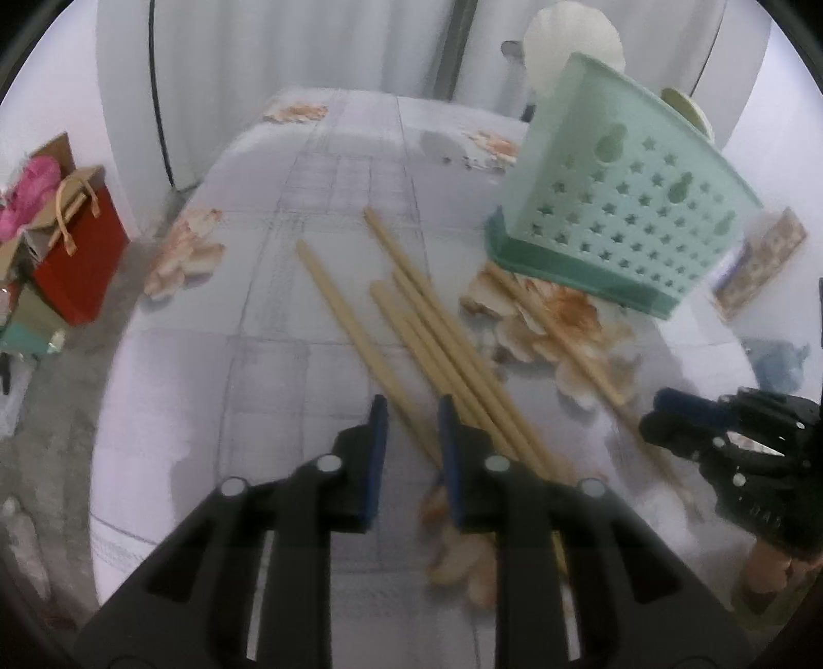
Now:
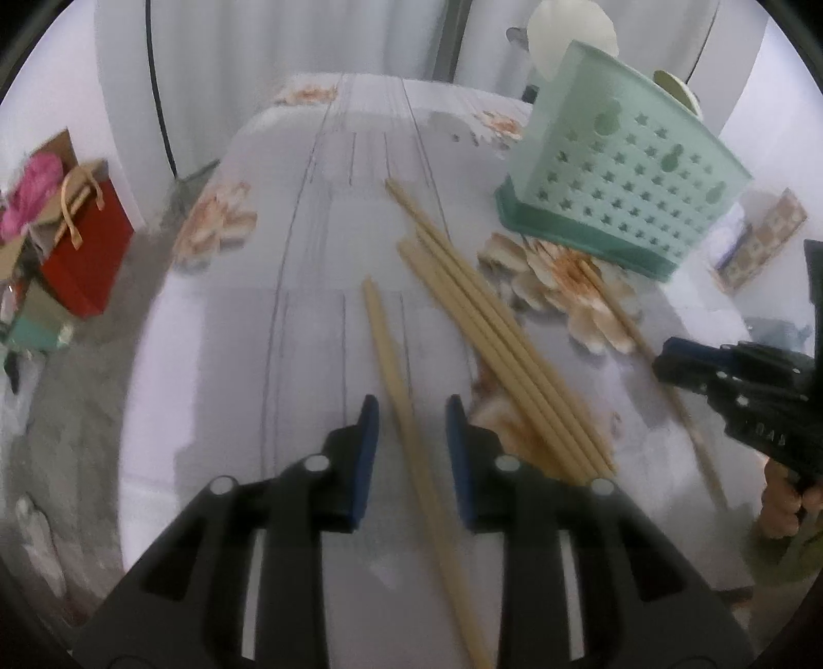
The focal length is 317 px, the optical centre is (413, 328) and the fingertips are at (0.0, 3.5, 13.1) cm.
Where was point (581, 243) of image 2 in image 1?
[576, 280]
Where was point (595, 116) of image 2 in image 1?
[597, 140]
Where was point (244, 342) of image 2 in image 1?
[200, 391]
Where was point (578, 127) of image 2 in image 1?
[578, 153]
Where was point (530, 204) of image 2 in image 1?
[520, 239]
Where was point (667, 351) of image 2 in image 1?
[659, 406]
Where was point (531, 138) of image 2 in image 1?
[525, 163]
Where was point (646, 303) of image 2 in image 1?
[645, 345]
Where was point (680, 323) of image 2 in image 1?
[679, 364]
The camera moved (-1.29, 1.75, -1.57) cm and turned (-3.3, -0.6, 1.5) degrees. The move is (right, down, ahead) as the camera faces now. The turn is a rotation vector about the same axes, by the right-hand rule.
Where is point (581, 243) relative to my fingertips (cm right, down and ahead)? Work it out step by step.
Same point in image 1: (576, 280)
Lens distortion: too large to triangulate
Depth: about 21.2 cm
Right of the camera: about 12.9 cm
Down from the camera: about -6.5 cm
From the fingertips = (right, down, depth) - fingertips = (12.9, -6.5, 21.2) - (0.0, 3.5, 13.1) = (12.9, -10.0, 8.1) cm
If I closed now, would that point be between the fingertips? no
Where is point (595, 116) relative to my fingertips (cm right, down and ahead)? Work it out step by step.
Same point in image 1: (597, 140)
Lens distortion: too large to triangulate
Depth: about 12.9 cm
Right of the camera: about 10.5 cm
Down from the camera: about -12.2 cm
From the fingertips = (right, down, depth) - fingertips = (10.5, -12.2, 12.9) - (0.0, 3.5, 13.1) = (10.5, -15.7, -0.2) cm
If I closed now, would that point be between the fingertips? no
